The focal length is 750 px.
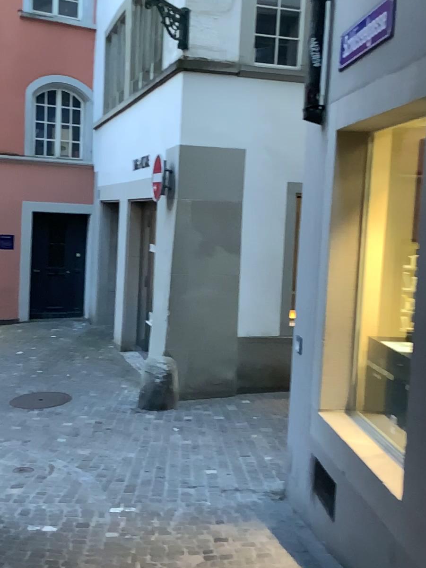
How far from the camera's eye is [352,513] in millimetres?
3851

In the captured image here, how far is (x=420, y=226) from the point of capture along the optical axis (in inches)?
124

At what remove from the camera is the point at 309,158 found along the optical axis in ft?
15.8

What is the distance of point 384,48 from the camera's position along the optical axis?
11.8 ft

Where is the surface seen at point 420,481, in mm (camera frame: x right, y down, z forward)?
(817, 781, 3030)

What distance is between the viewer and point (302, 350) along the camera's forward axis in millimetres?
4822

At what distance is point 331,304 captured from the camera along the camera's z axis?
4766 millimetres

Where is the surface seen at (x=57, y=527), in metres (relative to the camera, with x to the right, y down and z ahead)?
(-0.94, 1.48, 4.59)

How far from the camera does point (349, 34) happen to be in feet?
13.5

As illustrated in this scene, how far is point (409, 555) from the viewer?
10.1 ft

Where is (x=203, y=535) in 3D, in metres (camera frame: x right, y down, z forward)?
(-0.06, 1.50, 4.55)

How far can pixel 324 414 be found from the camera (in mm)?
4655
